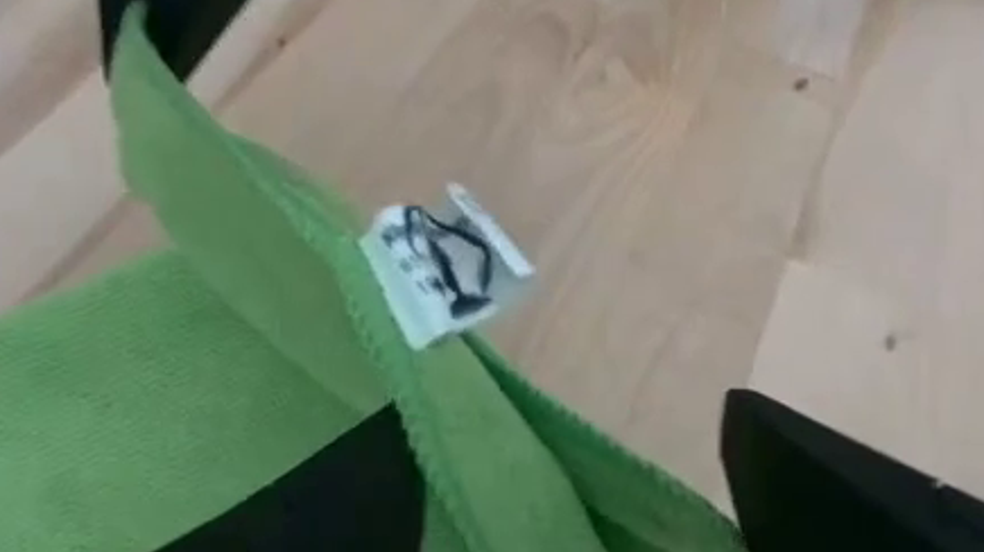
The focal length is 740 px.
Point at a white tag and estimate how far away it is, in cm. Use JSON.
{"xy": [444, 256], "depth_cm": 10.7}
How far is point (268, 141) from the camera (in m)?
0.240
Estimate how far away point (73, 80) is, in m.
0.244
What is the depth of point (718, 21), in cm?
29.4
